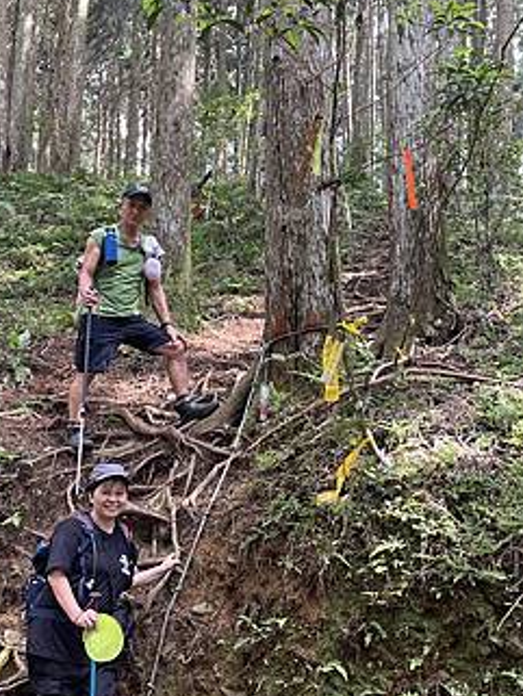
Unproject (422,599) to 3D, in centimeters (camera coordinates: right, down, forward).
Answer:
(70, 109, 379)

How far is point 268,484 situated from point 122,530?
2.64 ft

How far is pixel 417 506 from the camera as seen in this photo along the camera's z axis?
401 cm

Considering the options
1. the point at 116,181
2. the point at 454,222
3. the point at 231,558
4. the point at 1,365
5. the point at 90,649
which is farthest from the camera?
the point at 116,181

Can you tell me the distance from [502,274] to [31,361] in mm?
4186

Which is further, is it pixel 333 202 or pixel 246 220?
pixel 246 220

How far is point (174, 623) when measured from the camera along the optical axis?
14.3 ft

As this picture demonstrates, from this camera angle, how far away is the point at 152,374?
7.56 meters

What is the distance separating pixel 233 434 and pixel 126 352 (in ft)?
9.43

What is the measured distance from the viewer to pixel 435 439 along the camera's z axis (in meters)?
4.41

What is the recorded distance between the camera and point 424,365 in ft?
17.5

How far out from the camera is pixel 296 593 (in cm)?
410

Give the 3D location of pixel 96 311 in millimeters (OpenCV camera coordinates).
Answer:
(-1125, -246, 6035)

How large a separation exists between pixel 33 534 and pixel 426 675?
2.59 meters

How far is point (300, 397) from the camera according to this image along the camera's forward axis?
5324mm

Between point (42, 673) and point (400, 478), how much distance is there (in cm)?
193

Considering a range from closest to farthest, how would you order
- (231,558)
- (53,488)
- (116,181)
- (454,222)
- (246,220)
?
(231,558)
(53,488)
(454,222)
(246,220)
(116,181)

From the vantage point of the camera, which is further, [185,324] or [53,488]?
[185,324]

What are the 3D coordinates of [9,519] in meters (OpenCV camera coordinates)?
(-1.52, 1.04, 5.21)

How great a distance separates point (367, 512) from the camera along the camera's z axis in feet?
13.4

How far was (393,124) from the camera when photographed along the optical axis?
6.91 metres

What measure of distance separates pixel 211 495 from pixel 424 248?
2386 mm
